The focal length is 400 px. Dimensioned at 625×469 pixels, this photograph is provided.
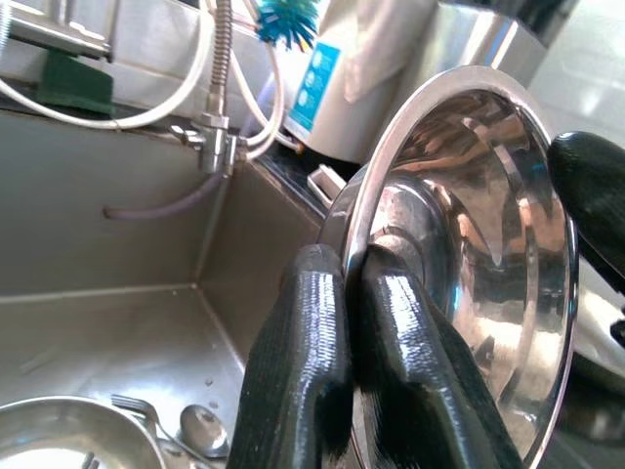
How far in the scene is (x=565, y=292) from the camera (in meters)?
0.18

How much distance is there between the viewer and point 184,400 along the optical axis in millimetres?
402

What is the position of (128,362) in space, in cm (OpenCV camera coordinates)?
(-20.2, 13.9, 41.4)

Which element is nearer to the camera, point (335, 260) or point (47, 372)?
point (335, 260)

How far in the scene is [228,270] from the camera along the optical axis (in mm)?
493

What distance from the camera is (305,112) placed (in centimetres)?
48.4

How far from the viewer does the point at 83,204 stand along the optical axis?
0.41m

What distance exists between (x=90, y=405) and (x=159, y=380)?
9.1 cm

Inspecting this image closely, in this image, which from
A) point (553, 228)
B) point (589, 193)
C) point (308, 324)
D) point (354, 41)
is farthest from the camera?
point (354, 41)

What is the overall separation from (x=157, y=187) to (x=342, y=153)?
0.730ft

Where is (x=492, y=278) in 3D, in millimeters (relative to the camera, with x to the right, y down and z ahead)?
(85, 22, 187)

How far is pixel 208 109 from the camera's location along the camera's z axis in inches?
13.21

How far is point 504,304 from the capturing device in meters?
0.18

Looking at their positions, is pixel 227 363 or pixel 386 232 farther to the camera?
pixel 227 363

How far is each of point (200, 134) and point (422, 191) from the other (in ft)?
0.76

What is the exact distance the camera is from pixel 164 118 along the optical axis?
443mm
